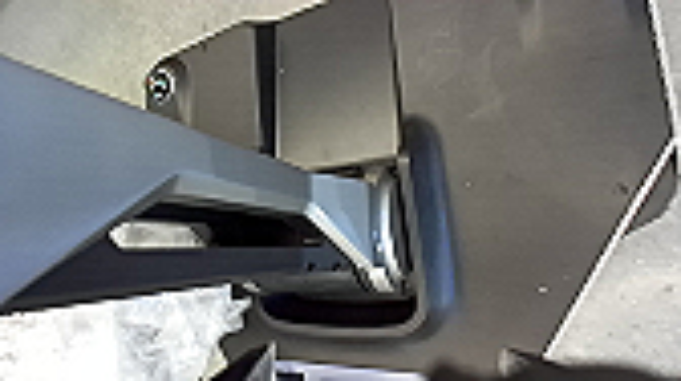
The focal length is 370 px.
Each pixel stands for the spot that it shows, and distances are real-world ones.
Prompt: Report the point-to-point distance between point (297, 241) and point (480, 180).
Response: The distance is about 0.186 meters.

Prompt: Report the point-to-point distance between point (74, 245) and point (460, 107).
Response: The distance is about 0.341 meters.

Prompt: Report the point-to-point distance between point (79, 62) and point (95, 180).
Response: The distance is about 1.209 meters.

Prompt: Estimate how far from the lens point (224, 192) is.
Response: Estimated at 0.196 meters.

